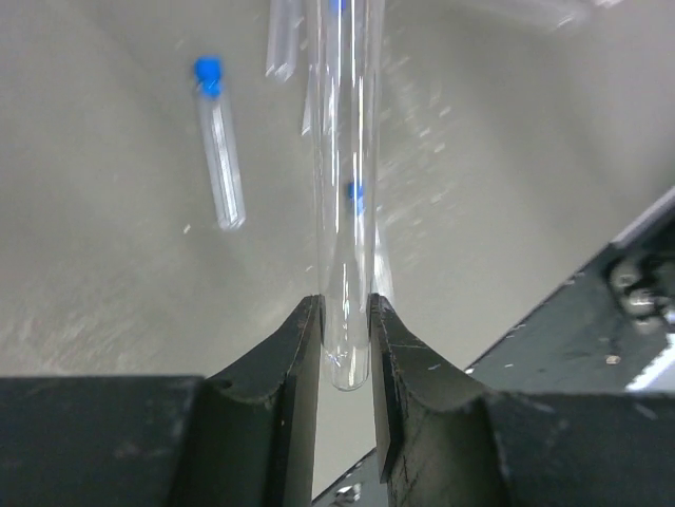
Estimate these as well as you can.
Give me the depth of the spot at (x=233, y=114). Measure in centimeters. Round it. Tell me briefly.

The estimated depth of the spot at (x=233, y=114) from the camera is 22 cm.

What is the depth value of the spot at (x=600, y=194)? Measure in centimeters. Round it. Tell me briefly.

In camera coordinates, the spot at (x=600, y=194) has a depth of 30 cm.

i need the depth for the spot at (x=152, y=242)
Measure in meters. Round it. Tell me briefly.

The z-distance from the camera to the spot at (x=152, y=242) is 0.22 m.

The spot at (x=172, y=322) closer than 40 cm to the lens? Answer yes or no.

Yes

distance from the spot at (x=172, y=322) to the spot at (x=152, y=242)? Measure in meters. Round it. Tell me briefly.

Going straight from the spot at (x=172, y=322) to the spot at (x=152, y=242) covers 0.05 m.

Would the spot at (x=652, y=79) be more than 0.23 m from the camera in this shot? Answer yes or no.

Yes

